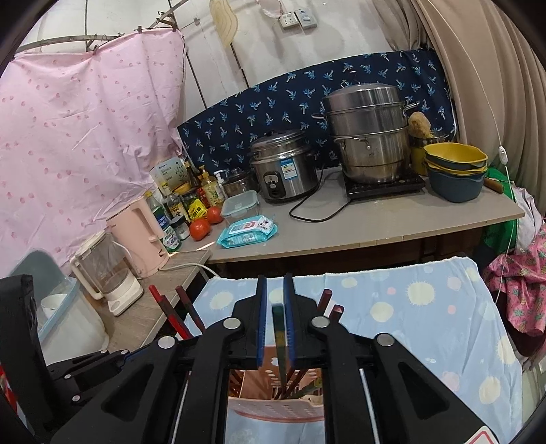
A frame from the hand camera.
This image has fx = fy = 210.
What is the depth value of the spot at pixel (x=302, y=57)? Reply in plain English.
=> Depth: 799 millimeters.
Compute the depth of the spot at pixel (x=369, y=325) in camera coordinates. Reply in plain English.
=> Maybe 315 millimeters.
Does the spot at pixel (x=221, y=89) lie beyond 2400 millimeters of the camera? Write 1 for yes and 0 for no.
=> 0
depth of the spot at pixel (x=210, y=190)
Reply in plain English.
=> Maybe 987 millimeters.
